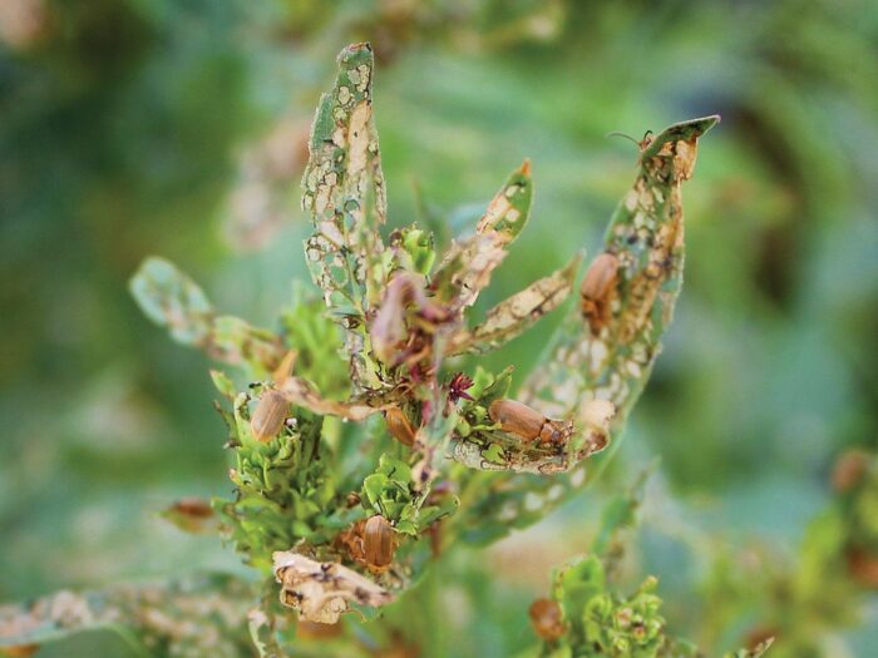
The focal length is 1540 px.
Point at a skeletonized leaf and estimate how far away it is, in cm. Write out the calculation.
Pixel: (636, 287)
Opposite edges: (566, 415), (696, 119)
Span in pixels = √((696 − 566)² + (415 − 119)²) = 323 px
Actual span ≈ 2.4 cm
Distance = focal length × actual span ÷ span in pixels = 1540 × 2.4 ÷ 323 = 11.4 cm
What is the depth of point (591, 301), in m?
0.116
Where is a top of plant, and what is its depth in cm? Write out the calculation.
Pixel: (413, 370)
Opposite edges: (217, 505), (714, 119)
Span in pixels = √((714 − 217)² + (505 − 119)²) = 629 px
Actual span ≈ 4.2 cm
Distance = focal length × actual span ÷ span in pixels = 1540 × 4.2 ÷ 629 = 10.3 cm
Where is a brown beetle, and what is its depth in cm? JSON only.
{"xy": [272, 404], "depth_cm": 10.0}
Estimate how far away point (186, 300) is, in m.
0.122
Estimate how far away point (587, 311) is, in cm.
11.7
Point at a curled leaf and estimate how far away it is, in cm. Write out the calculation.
Pixel: (517, 312)
Opposite edges: (452, 352), (578, 262)
Span in pixels = √((578 − 452)² + (352 − 262)²) = 155 px
Actual span ≈ 1.0 cm
Distance = focal length × actual span ÷ span in pixels = 1540 × 1.0 ÷ 155 = 9.9 cm
